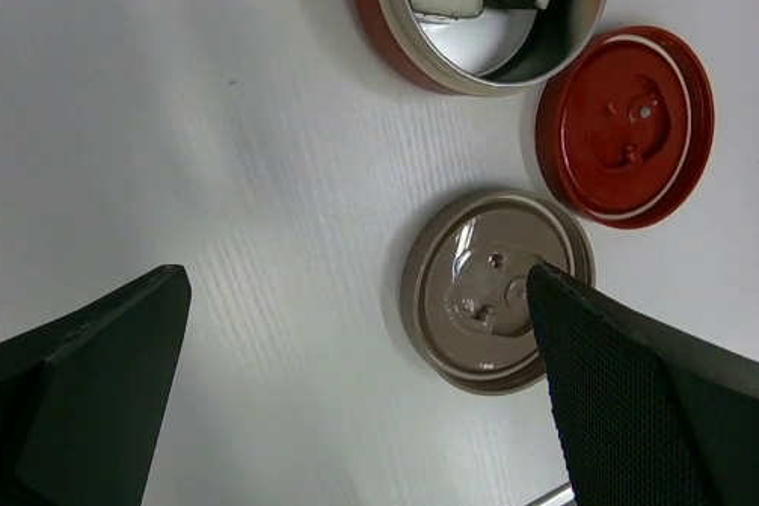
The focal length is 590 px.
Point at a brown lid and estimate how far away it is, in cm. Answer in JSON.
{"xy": [473, 256], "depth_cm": 32.5}
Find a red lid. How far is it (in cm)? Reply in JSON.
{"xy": [623, 120], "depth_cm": 34.8}
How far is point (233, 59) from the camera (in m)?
0.27
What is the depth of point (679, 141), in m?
0.36
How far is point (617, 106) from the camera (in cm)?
34.5
